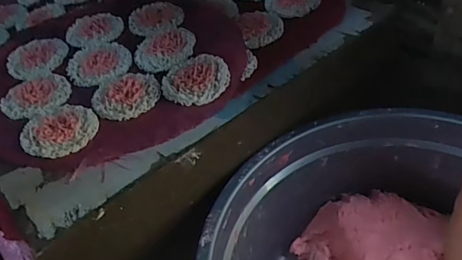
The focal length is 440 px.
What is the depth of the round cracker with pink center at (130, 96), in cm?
51.0
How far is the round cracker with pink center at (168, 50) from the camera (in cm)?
56.5
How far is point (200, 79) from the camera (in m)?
0.504
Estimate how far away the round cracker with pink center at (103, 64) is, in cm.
56.2
